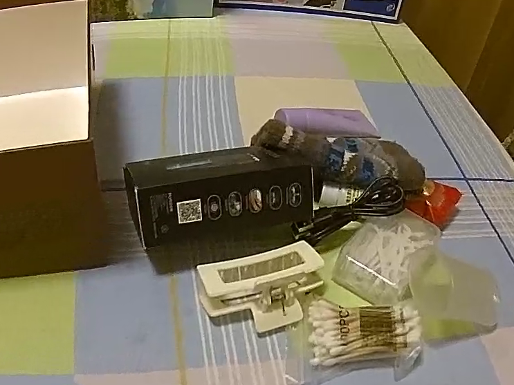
Operator: Imagine someone sliding the grey sock over to the black carton at pixel (221, 207). Right or left, in the image?
Robot: left
Operator: Getting the black carton at pixel (221, 207) to the purple pack means moving it which way on screen, right or left?
Robot: right
Operator: In the picture, is the grey sock further left or further right than the white clip?
Robot: right
